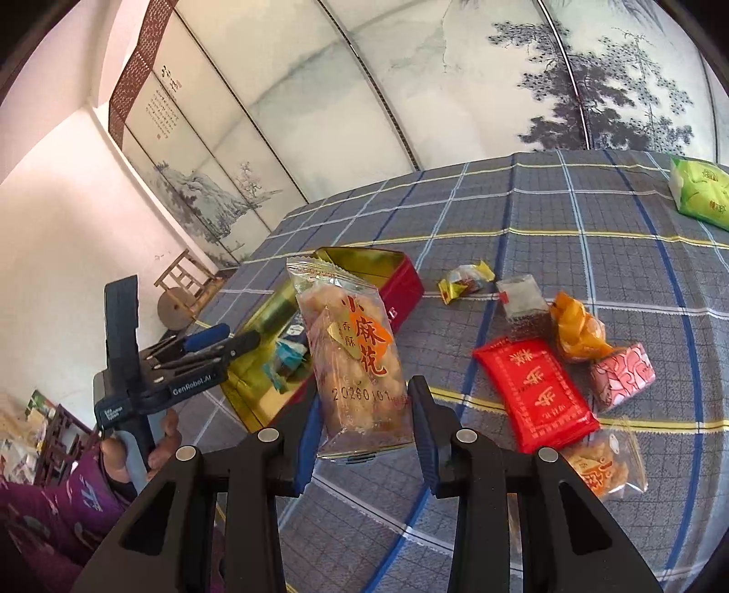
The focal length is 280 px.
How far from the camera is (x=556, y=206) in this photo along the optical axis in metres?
0.297

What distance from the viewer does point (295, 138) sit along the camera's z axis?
822mm

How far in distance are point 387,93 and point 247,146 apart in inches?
26.39

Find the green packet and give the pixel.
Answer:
(702, 191)

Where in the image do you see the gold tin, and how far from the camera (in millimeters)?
(364,261), 362 millimeters

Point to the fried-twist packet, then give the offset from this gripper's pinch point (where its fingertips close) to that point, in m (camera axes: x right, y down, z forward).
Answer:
(356, 361), offset (-0.005, -0.016, -0.020)

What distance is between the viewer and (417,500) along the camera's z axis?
164 mm

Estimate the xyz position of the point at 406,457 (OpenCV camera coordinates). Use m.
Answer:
(0.031, 0.114, 0.193)

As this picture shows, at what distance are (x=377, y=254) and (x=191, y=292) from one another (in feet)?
7.268

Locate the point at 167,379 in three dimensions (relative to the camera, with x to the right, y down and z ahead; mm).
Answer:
(-146, 52, 165)

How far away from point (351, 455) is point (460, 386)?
141mm

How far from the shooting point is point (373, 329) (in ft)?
0.411

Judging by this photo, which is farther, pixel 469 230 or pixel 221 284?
pixel 221 284

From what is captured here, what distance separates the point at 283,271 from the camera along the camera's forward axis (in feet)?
1.811

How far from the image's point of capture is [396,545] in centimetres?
14.4

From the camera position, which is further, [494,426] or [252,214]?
[252,214]

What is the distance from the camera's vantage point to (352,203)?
2.086 ft

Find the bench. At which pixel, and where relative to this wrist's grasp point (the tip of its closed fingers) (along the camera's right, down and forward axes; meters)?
(592,219), offset (0.280, -0.147, 0.119)

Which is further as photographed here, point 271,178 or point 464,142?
point 271,178

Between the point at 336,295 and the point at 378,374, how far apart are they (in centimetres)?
4.0

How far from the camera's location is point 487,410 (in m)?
0.188
